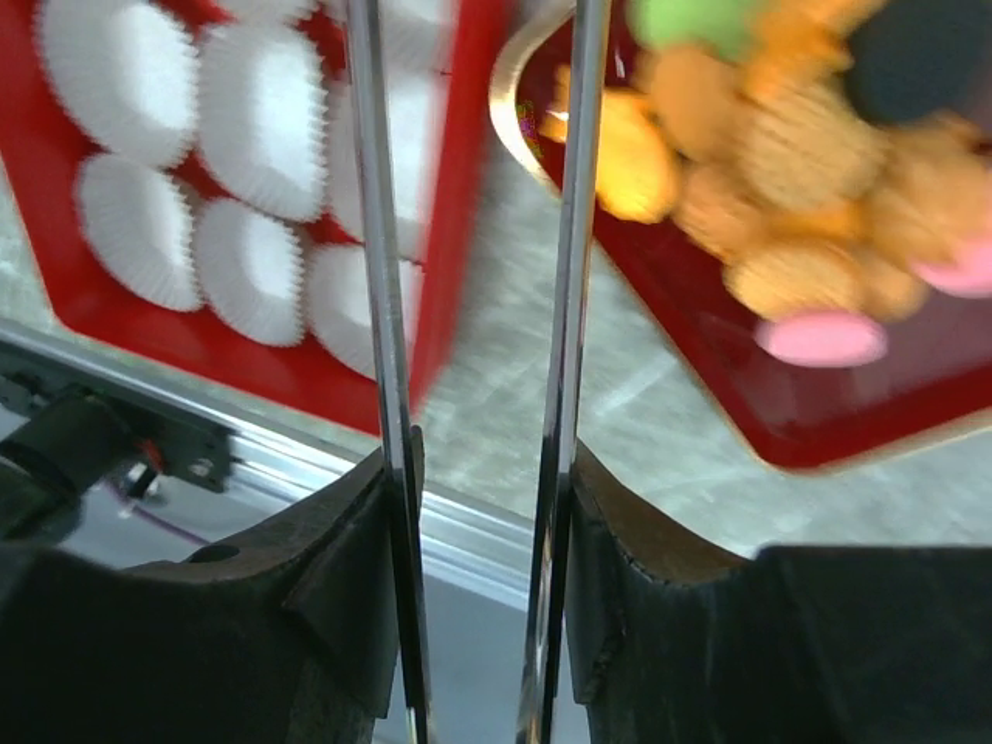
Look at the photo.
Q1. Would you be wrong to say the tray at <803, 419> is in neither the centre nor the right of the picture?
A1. yes

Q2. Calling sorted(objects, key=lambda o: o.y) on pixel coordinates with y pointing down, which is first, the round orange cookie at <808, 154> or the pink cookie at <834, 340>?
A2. the round orange cookie

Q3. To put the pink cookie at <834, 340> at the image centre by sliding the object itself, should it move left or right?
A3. left

